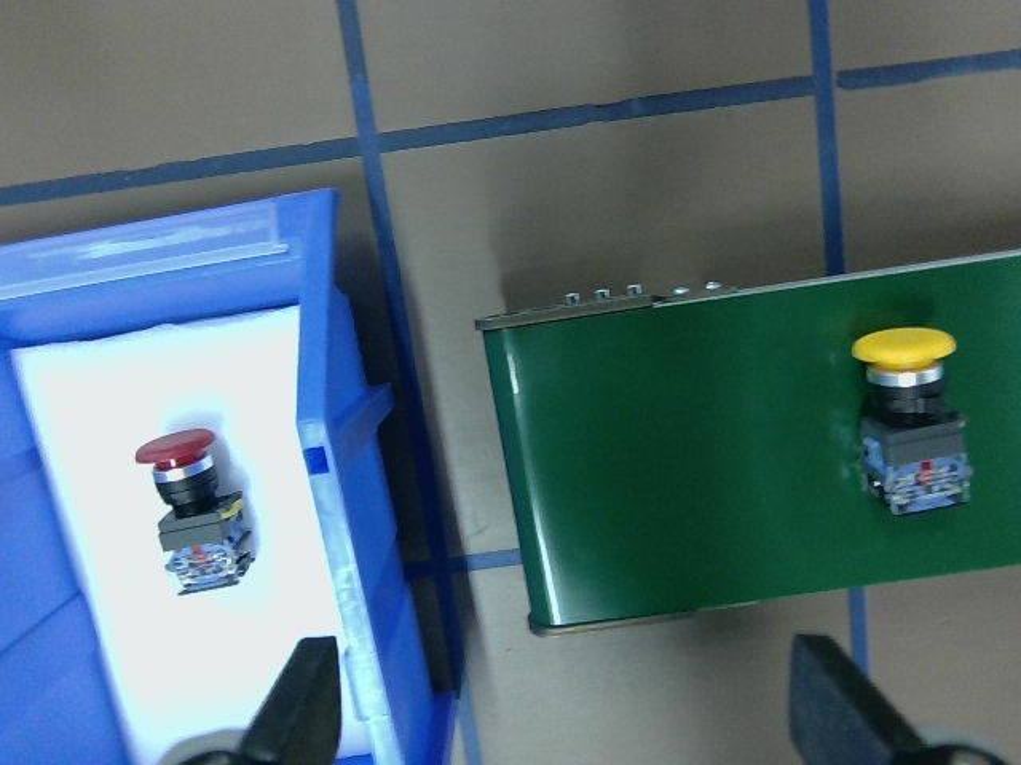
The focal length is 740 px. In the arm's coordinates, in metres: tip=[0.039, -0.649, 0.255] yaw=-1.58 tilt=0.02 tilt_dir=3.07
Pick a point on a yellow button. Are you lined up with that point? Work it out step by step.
Yellow button: at (905, 349)
Spot straight below the gripper: (544, 454)
Gap right in the picture ~ 0.159 m
Gap up in the picture ~ 0.048 m
Picture right, in the arm's axes = (cos(yaw), sin(yaw)) = (cos(-1.58), sin(-1.58)) = (-0.009, -1.000)
Picture up, in the arm's axes = (-sin(yaw), cos(yaw)) = (1.000, -0.009)
Move = gap right * picture right + gap up * picture up = 0.159 * (-0.009, -1.000) + 0.048 * (1.000, -0.009) = (0.047, -0.159) m
Target = tip + move = (0.039, -0.649) + (0.047, -0.159) = (0.086, -0.808) m
Distance to move = sqrt(0.047**2 + (-0.159)**2) = 0.166 m
Lined up (within 0.02 m)? 0.166 >= 0.02, so no
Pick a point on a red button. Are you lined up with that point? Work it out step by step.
Red button: at (176, 450)
Spot straight below the gripper: (544, 454)
Gap right in the picture ~ -0.177 m
Gap up in the picture ~ 0.004 m
Picture right, in the arm's axes = (cos(yaw), sin(yaw)) = (cos(-1.58), sin(-1.58)) = (-0.009, -1.000)
Picture up, in the arm's axes = (-sin(yaw), cos(yaw)) = (1.000, -0.009)
Move = gap right * picture right + gap up * picture up = -0.177 * (-0.009, -1.000) + 0.004 * (1.000, -0.009) = (0.006, 0.177) m
Target = tip + move = (0.039, -0.649) + (0.006, 0.177) = (0.045, -0.472) m
Distance to move = sqrt(0.006**2 + 0.177**2) = 0.177 m
Lined up (within 0.02 m)? 0.177 >= 0.02, so no
